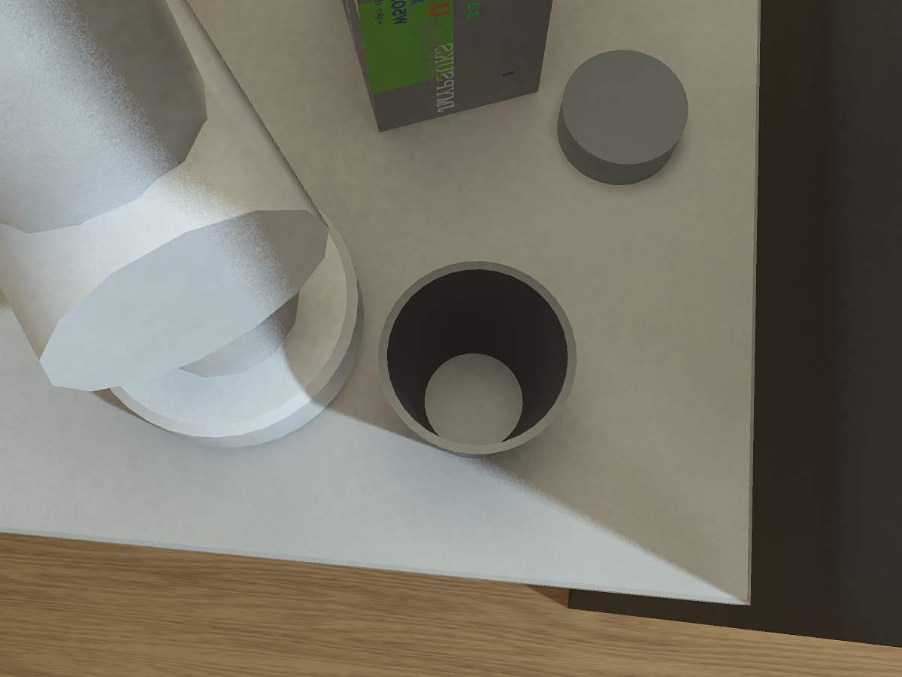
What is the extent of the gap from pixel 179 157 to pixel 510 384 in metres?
0.210

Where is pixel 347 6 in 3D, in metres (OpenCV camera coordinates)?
(-0.044, -0.143, 0.420)

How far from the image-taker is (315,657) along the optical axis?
4.007 ft

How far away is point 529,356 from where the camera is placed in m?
0.381

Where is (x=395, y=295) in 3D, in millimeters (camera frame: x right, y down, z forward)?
(-24, -18, 424)

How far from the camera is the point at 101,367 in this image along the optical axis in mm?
264

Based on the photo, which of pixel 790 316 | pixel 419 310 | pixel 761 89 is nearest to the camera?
pixel 419 310

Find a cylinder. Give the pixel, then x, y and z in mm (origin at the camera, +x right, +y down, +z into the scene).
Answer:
[622, 116], at (74, -95, 420)

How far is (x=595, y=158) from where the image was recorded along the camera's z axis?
1.370ft

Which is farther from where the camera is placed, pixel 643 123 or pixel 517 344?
pixel 643 123

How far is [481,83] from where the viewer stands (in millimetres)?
425

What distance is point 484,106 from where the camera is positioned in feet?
1.464

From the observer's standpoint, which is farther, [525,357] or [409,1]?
[525,357]

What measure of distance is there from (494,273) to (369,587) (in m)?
0.972

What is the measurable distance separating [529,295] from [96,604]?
1.075 meters

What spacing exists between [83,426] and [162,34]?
0.811 ft

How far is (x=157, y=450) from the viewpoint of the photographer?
40.7 centimetres

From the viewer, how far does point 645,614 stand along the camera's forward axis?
72.6 centimetres
